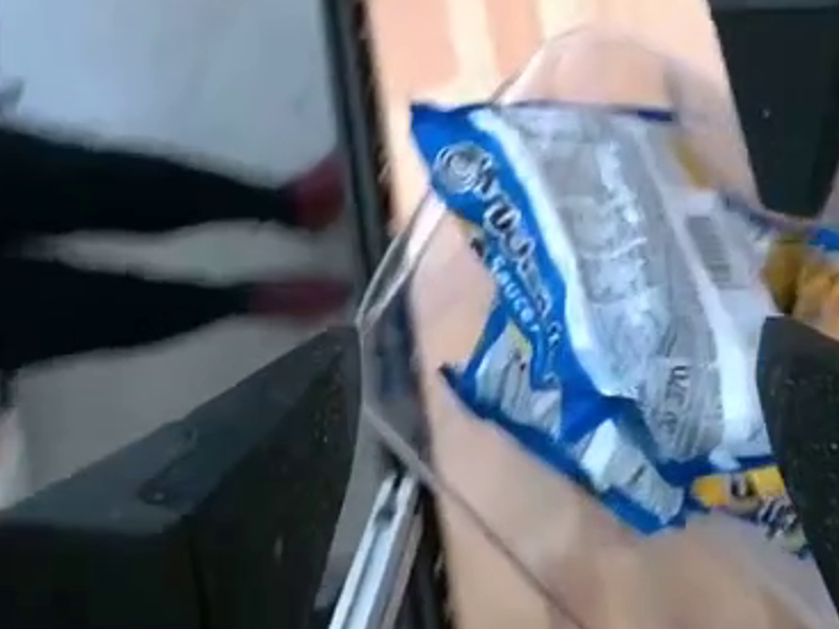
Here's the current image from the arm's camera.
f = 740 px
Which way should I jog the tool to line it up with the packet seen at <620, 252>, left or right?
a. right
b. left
a
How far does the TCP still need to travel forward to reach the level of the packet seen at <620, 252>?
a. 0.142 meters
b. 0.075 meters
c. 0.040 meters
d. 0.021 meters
b
